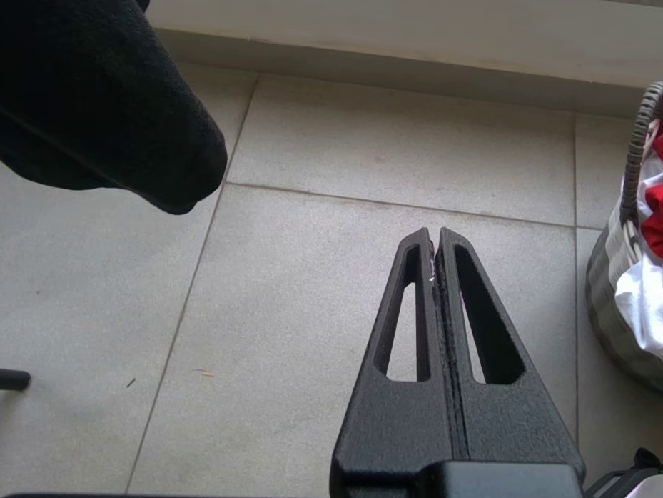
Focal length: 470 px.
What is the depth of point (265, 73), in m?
0.856
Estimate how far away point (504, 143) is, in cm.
82.3
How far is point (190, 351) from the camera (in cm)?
68.4
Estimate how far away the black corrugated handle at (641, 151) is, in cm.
40.0
